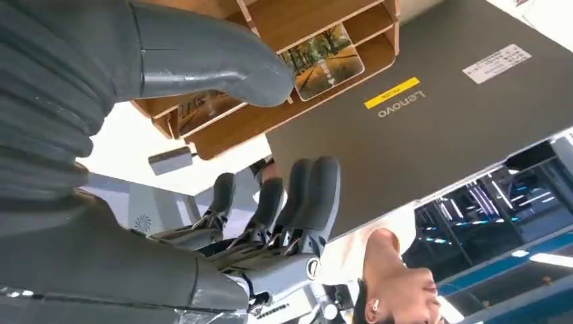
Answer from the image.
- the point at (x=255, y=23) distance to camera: 22.7 centimetres
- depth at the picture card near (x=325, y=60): 22.7 centimetres
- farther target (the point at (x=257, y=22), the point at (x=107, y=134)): the point at (x=107, y=134)
